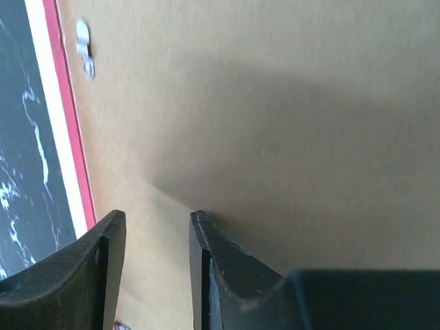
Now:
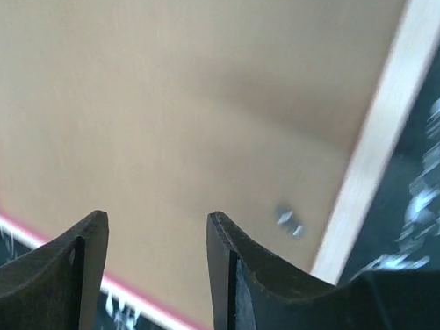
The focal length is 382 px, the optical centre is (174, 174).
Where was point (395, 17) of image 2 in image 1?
out of view
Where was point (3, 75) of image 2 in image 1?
[155, 322]
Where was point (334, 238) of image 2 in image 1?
out of view
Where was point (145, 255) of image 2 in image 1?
out of view
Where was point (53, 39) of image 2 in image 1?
out of view
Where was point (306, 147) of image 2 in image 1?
out of view
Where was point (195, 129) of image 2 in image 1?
out of view
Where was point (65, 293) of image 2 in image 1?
on the gripper
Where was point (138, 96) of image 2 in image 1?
out of view
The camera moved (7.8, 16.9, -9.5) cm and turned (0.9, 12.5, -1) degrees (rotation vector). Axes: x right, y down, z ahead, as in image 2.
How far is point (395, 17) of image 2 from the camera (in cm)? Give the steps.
In image 1: out of view, so can't triangulate
Depth by eye ~ 15.8 cm
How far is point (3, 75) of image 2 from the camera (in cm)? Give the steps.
In image 1: (155, 322)
Lens distortion: small
Corrected for the turn = (155, 322) rotated by (-0.9, -12.5, 1) degrees = (66, 333)
Shift in y = 333 - 75 = 258 px
Pixels from centre = 333 - 174 = 159 px
Depth = (focal length * move down - pixels from centre * move ahead) / shift = (382 * 16.9 - 159 * (-9.5)) / 258 = (6455.8 - (-1510.5)) / 258 = 7966.3 / 258 = 30.9 cm
